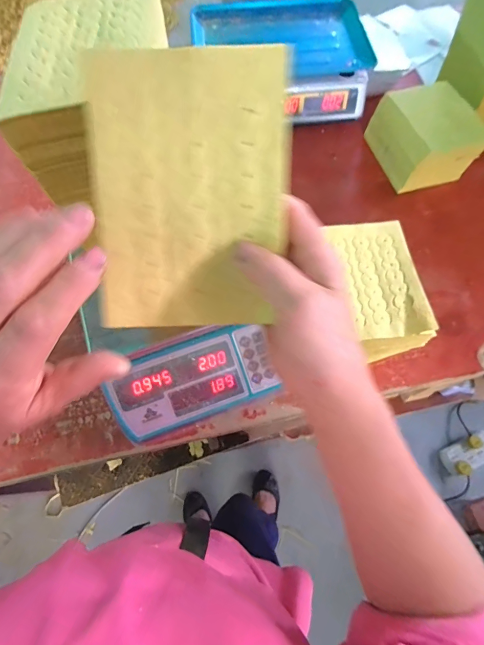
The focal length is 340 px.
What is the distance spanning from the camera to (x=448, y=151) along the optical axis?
55.0 centimetres

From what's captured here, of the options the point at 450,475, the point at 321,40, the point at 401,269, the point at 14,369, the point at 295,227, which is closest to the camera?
the point at 14,369

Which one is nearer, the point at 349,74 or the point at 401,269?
the point at 401,269

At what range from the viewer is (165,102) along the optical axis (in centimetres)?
20.2

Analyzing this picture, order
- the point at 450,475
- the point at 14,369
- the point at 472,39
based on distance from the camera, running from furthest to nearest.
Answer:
the point at 450,475 → the point at 472,39 → the point at 14,369

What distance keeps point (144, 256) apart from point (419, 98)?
2.055ft

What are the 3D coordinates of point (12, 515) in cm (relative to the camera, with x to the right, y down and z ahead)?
(-77.4, 65.2, 114.2)

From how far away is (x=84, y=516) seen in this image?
3.869ft

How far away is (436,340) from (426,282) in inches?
4.00

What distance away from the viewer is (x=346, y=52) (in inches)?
24.99

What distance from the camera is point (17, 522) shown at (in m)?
1.144

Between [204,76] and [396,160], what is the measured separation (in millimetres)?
530

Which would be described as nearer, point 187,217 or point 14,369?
point 14,369

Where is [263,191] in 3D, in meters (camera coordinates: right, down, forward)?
(0.013, -0.082, 0.212)

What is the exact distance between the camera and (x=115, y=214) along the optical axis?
0.216 metres

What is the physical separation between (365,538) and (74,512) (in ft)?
4.075

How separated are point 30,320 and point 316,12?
0.835m

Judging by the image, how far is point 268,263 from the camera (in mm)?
205

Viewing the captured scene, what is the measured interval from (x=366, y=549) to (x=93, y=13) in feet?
1.624

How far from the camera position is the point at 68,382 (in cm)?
18.7

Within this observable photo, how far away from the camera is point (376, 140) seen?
64.1 cm

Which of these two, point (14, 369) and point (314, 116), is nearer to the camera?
point (14, 369)

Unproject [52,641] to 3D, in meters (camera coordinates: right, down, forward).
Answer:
(-0.107, 0.181, 0.193)
